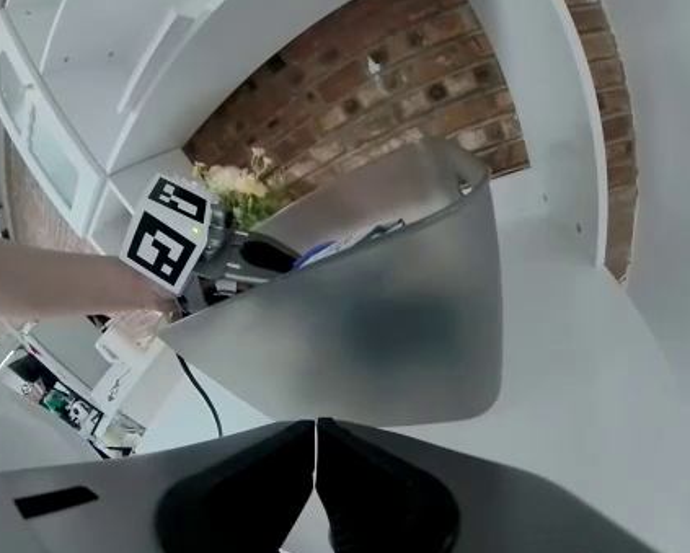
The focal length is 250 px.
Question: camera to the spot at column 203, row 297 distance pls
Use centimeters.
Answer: 20.8 cm from the camera.

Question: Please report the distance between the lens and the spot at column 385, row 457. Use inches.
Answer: Approximately 2.7 in.

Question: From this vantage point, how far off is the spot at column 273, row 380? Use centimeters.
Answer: That's 22.5 cm.

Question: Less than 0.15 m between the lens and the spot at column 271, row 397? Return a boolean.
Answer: false

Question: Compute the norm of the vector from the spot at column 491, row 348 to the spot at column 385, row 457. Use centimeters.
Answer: 13.2 cm

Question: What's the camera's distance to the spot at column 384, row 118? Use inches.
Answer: Its depth is about 19.6 in.

